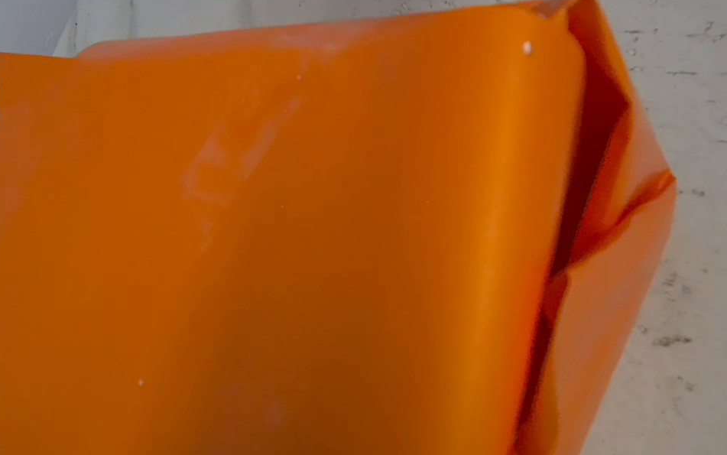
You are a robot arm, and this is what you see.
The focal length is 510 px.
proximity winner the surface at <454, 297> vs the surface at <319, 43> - The surface at <454, 297>.
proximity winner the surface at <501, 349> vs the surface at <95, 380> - The surface at <501, 349>.
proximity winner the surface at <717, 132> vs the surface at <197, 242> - The surface at <197, 242>.
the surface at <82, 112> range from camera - 15.3 centimeters.
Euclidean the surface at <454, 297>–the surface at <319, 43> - 6.2 centimeters.
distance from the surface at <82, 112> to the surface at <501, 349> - 14.1 centimeters.
